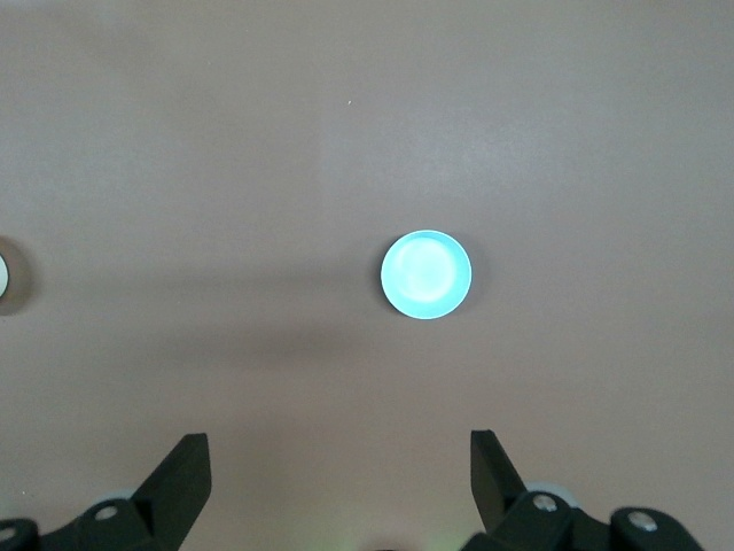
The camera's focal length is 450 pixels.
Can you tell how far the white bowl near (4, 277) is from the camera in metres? 0.644 m
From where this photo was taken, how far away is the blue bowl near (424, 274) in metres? 0.628 m
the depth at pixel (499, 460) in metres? 0.125 m
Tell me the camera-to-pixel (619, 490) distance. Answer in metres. 0.683 m
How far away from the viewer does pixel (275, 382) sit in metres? 0.674 m
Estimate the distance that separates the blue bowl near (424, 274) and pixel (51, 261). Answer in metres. 0.553 m
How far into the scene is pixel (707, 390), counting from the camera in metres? 0.653 m
